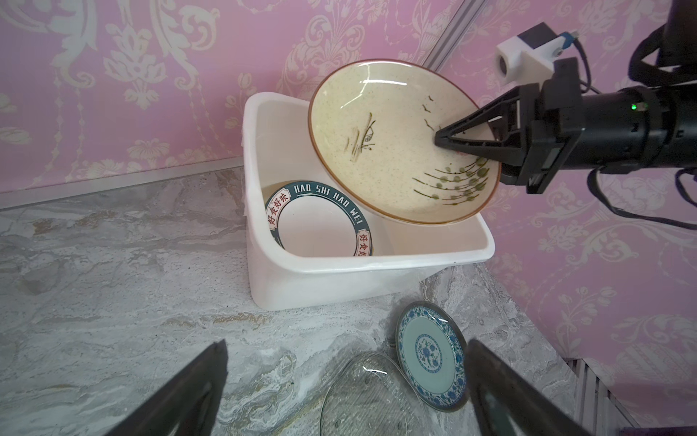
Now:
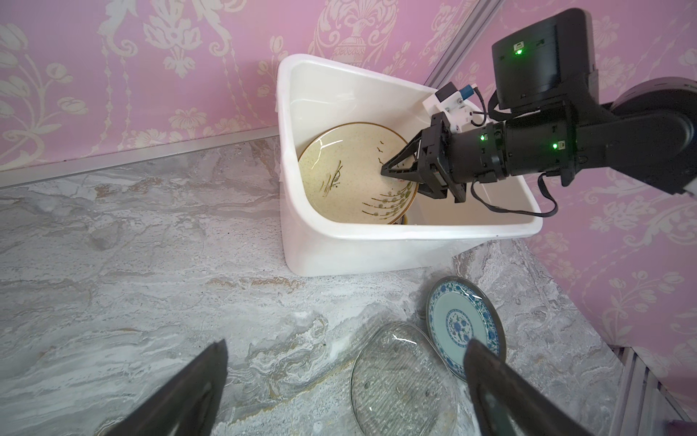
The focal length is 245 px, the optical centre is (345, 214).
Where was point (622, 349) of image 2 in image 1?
[575, 361]
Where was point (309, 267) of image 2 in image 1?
[276, 301]
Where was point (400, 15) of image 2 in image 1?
[363, 59]
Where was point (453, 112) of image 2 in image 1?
moved
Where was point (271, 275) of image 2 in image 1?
[235, 311]
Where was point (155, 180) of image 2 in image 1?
[107, 214]
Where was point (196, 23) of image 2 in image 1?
[162, 58]
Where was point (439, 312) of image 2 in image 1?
[409, 338]
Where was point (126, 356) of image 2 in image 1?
[58, 419]
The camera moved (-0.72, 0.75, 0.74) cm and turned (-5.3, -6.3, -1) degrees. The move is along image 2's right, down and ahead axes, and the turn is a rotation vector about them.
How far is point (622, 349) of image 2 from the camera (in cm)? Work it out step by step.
In image 1: (575, 361)
Lens distortion: small, but non-square pixels can throw off triangulation
Depth by eye: about 53.6 cm
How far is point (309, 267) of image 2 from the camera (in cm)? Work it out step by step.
In image 1: (276, 301)
Lens distortion: small
With the camera's turn undone = (276, 301) rotated by (5.3, 6.3, 1) degrees = (305, 274)
Disparity in y = 274 - 267 = 7 px, too small to triangulate
Depth by eye: about 30.9 cm
